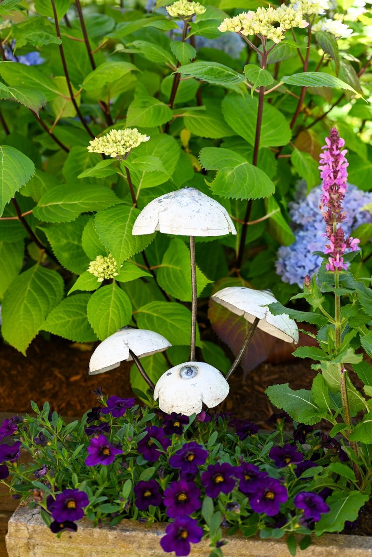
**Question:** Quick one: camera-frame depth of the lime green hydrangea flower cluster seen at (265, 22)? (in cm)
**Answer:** ~94.5 cm

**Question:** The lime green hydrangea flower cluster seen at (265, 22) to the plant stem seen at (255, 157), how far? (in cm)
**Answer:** ~22.4 cm

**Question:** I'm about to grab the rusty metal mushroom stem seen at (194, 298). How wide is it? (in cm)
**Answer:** ~0.6 cm

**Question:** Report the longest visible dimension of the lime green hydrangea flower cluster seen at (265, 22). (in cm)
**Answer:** ~10.4 cm

